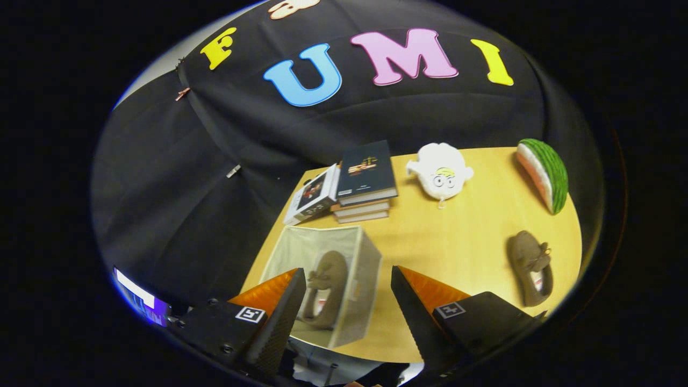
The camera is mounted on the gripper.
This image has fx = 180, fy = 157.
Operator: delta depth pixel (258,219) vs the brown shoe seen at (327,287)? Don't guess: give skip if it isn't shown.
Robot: That's about 69.3 cm.
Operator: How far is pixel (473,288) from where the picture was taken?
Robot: 25.5 cm.
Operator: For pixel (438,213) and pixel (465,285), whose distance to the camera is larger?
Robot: Pixel (438,213) is farther.
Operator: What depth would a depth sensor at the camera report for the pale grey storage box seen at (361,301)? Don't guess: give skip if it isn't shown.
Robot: About 26.8 cm from the camera.
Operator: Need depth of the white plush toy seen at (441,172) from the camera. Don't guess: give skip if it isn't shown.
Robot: 42.0 cm from the camera.
